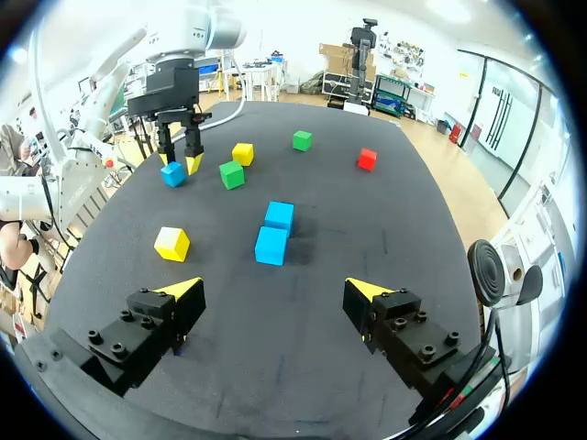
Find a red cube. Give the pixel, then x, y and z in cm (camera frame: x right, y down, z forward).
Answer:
[367,159], at (16.4, -10.2, 33.1)

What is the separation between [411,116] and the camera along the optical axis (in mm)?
3181

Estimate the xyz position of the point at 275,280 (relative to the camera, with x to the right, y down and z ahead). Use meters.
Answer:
(-0.006, 0.074, 0.201)

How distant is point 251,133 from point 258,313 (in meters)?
0.39

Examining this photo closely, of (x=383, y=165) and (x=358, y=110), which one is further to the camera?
(x=358, y=110)

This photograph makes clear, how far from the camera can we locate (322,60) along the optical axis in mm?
2869

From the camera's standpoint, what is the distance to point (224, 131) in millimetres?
440

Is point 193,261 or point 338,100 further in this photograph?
point 338,100

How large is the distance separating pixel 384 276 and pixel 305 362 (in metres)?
0.14

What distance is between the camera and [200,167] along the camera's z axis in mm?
338

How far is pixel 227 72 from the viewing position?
5.802 ft

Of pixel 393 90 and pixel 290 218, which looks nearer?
pixel 290 218

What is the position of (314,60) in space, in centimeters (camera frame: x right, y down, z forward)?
(66.2, -301.6, 292.2)

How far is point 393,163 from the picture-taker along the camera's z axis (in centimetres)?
37.1

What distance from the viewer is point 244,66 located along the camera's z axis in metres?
1.87

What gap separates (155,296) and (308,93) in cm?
425.2

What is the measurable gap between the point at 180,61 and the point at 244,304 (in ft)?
1.06

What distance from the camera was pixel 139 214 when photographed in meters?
0.26
